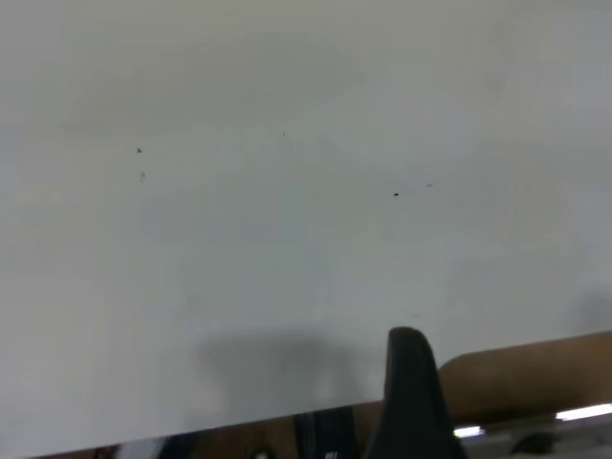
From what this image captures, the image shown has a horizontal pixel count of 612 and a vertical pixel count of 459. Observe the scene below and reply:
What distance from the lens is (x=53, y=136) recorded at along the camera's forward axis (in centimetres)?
47.9

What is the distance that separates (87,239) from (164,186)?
7.3cm

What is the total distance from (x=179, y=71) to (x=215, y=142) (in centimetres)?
6.8

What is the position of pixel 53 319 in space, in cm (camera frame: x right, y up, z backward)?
(-20.2, -6.5, -46.0)

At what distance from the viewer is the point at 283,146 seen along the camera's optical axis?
0.480 m

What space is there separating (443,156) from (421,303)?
122 mm

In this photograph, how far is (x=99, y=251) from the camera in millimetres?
468

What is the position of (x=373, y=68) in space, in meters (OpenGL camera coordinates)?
(0.051, 0.140, -0.489)

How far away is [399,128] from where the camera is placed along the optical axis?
483mm

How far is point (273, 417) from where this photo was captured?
17.86 inches

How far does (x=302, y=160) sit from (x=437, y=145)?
111mm

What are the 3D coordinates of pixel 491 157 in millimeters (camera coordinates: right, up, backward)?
(146, 65, -481)

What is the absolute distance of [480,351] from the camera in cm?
46.1

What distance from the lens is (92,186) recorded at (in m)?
0.474

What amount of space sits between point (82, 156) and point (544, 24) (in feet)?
1.302

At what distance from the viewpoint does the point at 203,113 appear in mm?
483

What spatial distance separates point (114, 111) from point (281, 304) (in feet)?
0.686

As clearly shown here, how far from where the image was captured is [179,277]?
1.528ft
